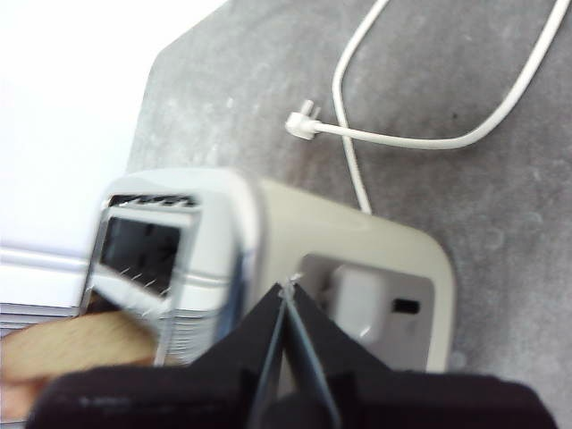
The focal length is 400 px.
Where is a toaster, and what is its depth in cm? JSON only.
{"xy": [195, 241], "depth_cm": 19.5}
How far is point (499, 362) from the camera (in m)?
0.249
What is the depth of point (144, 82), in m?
0.999
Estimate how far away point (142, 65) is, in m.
0.983
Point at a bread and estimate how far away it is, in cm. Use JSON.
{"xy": [52, 349], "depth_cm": 21.4}
